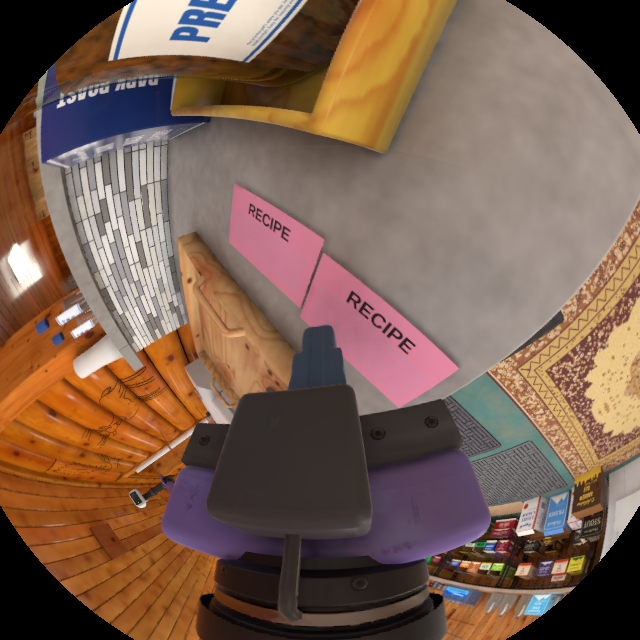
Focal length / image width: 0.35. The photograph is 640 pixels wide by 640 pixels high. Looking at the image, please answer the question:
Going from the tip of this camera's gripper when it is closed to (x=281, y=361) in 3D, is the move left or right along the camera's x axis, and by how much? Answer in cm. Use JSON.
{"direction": "left", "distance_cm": 4.3}

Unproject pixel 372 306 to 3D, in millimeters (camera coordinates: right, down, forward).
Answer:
(37, -9, 154)

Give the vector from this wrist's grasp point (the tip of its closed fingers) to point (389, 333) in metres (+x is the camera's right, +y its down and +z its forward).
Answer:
(0.049, -0.006, -0.003)

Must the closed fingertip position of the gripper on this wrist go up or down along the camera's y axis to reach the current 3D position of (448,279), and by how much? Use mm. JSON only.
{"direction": "up", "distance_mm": 39}

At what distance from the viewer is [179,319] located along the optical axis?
61.3 cm

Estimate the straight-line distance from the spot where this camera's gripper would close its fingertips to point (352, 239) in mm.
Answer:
75

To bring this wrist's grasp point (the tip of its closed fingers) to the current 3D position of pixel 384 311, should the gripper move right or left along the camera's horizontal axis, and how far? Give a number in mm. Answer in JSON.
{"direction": "right", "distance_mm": 43}

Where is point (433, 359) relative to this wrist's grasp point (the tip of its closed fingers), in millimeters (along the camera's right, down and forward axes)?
(77, 11, -20)

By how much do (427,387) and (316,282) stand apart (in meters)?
0.121

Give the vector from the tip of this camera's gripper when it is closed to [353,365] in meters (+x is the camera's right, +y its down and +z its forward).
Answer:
(0.029, 0.025, 0.039)

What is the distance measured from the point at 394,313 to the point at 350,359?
0.226 ft

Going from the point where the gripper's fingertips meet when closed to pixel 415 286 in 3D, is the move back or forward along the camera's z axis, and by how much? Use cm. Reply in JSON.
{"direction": "back", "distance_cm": 3.0}

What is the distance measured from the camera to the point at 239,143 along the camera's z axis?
159 millimetres

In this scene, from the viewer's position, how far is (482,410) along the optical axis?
1035 millimetres

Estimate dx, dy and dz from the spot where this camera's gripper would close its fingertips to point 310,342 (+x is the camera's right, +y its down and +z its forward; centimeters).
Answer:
(-0.7, -0.3, -2.4)

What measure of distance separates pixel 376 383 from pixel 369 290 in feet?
0.285

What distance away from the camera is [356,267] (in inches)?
5.91

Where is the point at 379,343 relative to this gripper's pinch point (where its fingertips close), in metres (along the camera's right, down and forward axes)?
(0.044, 0.002, 0.007)

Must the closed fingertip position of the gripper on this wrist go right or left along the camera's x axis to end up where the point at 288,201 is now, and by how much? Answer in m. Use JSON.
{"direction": "left", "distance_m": 0.026}

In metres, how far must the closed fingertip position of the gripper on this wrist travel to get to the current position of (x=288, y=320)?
0.087
